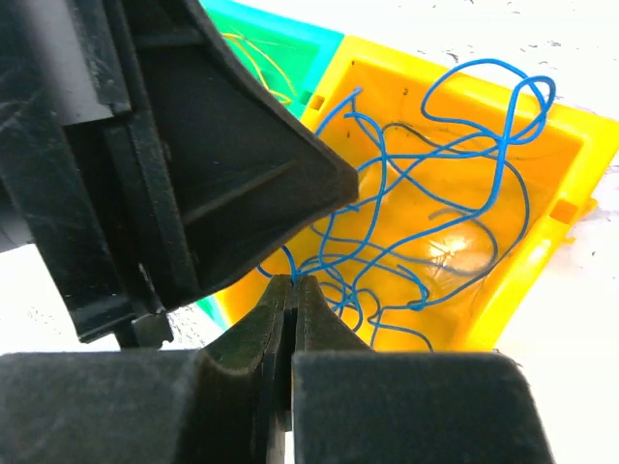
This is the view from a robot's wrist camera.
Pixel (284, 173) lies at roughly 12.0 cm from the camera.
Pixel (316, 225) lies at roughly 23.0 cm from the camera.
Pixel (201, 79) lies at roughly 9.3 cm from the camera.
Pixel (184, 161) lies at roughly 9.7 cm from the camera.
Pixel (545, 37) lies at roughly 21.2 cm from the camera.
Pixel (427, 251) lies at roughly 22.3 cm from the camera.
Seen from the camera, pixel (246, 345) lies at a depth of 7.9 cm.
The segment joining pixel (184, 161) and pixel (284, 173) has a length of 3.4 cm.
